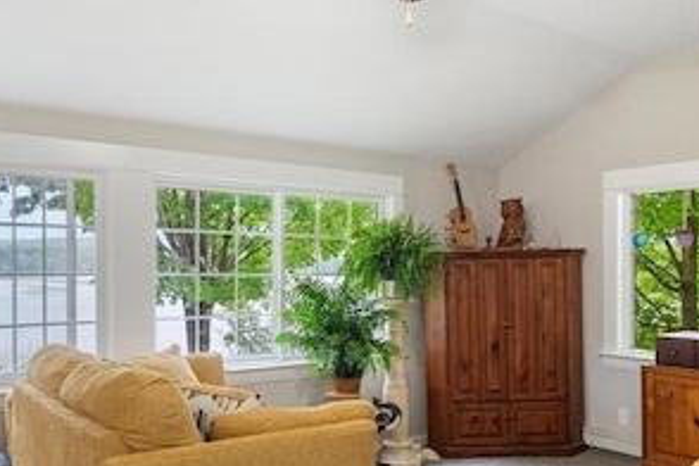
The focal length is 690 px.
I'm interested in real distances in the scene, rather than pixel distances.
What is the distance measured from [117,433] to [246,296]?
2362 mm

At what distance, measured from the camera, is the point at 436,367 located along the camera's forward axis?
478cm

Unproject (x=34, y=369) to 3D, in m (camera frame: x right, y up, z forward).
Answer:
(-1.40, -0.61, 3.01)

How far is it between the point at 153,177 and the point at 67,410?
1815 millimetres

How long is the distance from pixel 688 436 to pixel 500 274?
1.55 m

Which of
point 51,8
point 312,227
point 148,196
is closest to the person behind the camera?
point 51,8

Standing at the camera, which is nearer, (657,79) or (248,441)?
(248,441)

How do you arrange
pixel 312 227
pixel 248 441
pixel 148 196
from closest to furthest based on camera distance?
1. pixel 248 441
2. pixel 148 196
3. pixel 312 227

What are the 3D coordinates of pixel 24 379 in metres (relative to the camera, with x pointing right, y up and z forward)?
(-1.63, -0.74, 3.41)

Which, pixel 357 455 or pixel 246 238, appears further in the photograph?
pixel 246 238

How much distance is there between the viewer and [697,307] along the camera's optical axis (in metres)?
4.50

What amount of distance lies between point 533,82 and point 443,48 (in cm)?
89

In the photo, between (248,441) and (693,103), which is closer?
(248,441)

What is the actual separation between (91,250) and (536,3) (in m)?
2.71

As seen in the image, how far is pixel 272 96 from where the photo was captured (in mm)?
3962

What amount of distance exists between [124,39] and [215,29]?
1.36ft

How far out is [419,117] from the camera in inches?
179

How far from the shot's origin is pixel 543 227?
520 centimetres

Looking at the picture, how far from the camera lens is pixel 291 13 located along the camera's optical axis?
10.9ft

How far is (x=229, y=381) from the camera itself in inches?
163

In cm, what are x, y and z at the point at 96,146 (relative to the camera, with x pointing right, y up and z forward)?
(-137, 46, 377)

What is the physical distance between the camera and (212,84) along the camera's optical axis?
3729mm

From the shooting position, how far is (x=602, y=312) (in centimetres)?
480
